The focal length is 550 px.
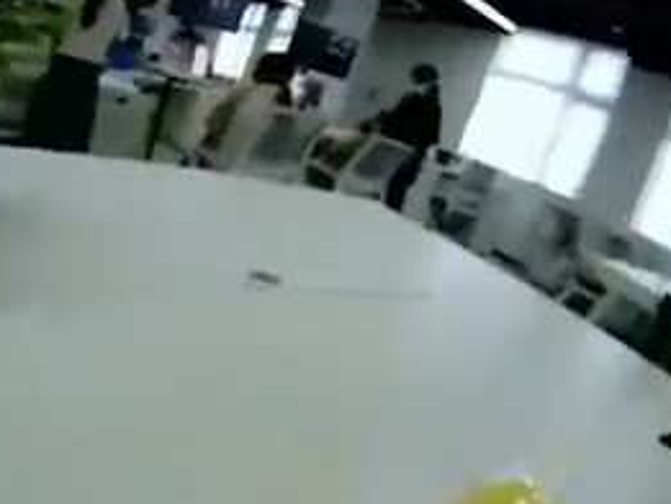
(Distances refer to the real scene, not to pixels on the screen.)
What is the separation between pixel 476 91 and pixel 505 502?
567.1 centimetres

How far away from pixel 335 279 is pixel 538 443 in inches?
14.30

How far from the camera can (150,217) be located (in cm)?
74.6

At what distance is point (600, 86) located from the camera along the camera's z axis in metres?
4.538

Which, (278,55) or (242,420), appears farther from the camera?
(278,55)

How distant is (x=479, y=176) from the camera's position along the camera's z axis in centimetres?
487.4

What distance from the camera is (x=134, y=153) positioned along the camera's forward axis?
3150 mm

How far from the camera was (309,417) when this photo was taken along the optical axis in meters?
0.405

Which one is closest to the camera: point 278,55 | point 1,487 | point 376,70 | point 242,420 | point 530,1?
point 1,487

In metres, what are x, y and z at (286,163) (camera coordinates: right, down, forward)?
(-0.257, -0.467, 2.834)

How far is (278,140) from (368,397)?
7.631 feet

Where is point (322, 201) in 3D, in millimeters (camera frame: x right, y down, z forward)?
(-29, -113, 1233)

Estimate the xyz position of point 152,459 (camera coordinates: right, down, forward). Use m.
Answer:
(-0.114, 0.124, 0.304)

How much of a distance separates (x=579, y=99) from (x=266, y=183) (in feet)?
14.591

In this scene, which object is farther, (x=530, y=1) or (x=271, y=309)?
(x=530, y=1)

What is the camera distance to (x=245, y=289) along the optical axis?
60.8 centimetres

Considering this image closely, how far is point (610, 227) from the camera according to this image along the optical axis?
14.171ft

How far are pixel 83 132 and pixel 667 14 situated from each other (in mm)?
4240

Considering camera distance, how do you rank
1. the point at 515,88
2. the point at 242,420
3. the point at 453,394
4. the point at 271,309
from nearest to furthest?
the point at 242,420 < the point at 453,394 < the point at 271,309 < the point at 515,88

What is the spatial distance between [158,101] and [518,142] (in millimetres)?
3390

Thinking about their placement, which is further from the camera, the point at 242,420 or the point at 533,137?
the point at 533,137

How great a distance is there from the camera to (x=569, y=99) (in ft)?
15.591

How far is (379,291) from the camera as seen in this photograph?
0.757 meters
